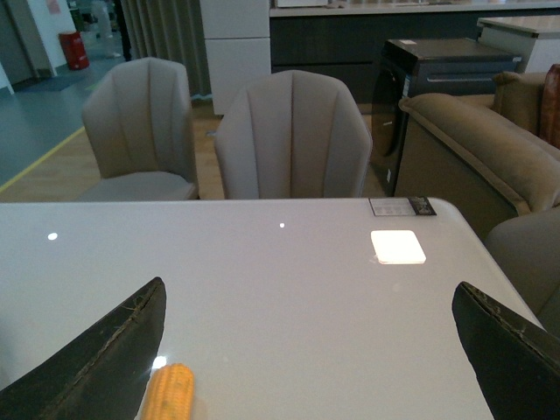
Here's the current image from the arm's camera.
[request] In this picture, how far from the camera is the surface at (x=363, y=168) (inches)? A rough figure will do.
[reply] 38
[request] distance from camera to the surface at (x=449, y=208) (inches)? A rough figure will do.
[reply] 31
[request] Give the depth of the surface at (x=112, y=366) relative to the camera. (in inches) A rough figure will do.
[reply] 3
